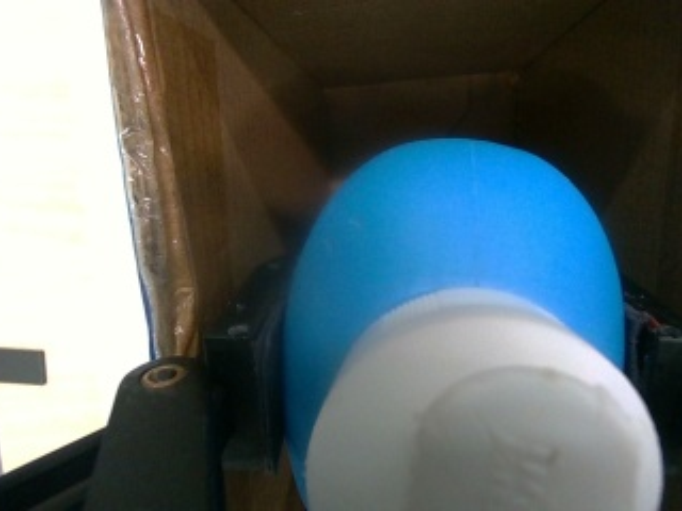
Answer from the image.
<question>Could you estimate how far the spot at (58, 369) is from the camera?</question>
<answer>I'd estimate 289 mm.</answer>
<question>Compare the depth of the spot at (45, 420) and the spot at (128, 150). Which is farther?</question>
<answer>It would be the spot at (45, 420).</answer>
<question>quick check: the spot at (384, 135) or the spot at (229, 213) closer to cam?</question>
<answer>The spot at (229, 213) is the nearer one.</answer>
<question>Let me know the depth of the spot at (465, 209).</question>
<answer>Roughly 70 mm from the viewpoint.</answer>
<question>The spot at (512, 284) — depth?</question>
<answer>I'd estimate 66 mm.</answer>
